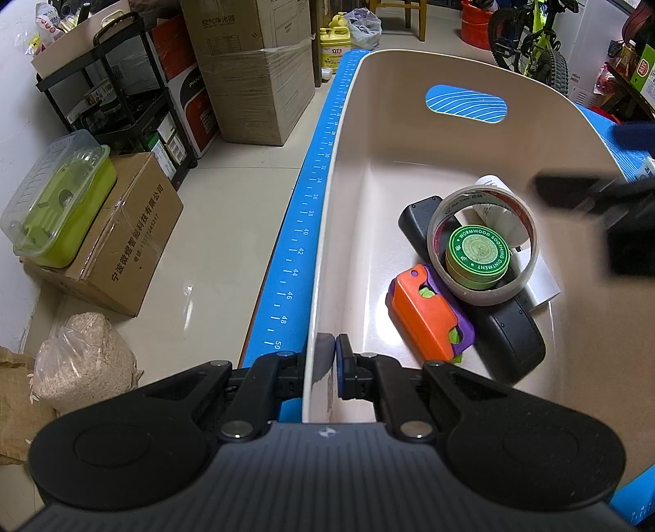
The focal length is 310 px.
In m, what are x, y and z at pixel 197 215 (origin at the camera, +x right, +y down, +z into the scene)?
(-0.399, -0.158, 0.863)

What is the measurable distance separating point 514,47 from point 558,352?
42.41 inches

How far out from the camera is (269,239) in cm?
81.0

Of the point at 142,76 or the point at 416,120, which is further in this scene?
the point at 142,76

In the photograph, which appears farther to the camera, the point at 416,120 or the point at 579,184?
the point at 416,120

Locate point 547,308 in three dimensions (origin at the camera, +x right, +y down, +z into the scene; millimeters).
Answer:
(185, 34, 207)

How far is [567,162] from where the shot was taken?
0.20m

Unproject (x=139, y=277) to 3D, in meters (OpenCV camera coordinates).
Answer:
(-0.504, 0.027, 0.705)

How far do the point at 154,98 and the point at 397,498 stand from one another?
0.99m

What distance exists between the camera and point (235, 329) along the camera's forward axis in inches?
27.44

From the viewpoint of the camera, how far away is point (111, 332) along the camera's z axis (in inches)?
23.34

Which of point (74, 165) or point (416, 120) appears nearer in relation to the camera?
point (416, 120)

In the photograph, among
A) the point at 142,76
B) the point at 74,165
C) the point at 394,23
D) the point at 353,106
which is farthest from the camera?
the point at 394,23

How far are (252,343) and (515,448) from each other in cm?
19.2

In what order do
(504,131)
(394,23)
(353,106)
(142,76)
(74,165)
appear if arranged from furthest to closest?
1. (394,23)
2. (142,76)
3. (74,165)
4. (504,131)
5. (353,106)

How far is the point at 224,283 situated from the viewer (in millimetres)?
753

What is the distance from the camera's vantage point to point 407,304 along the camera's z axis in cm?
20.2

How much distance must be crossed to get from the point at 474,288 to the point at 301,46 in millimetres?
1030

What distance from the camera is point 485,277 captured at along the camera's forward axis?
19.0 cm

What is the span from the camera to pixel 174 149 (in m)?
0.85

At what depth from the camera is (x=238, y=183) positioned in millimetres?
916

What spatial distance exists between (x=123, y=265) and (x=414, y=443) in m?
0.79

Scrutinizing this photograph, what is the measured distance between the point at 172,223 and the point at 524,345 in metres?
0.91
